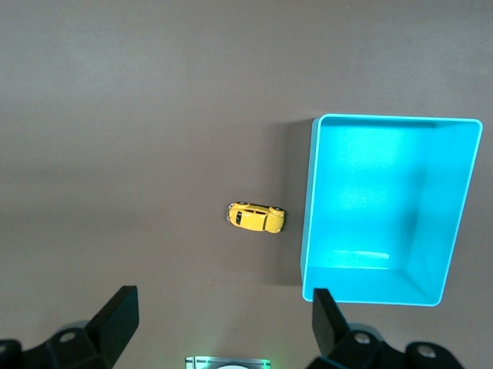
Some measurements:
- Tell me which way the turquoise bin located at [389, 177] should move sideways to be centred in the frame.
- Left
- Is a finger opening of 0.8in wide enough for the yellow beetle car? True or false?
- False
- the move from the turquoise bin located at [389, 177] to the yellow beetle car located at [252, 217] in camera left/right, up/down, forward/back? (in inches)
- Left by 10.1in, down by 2.9in and back by 0.3in
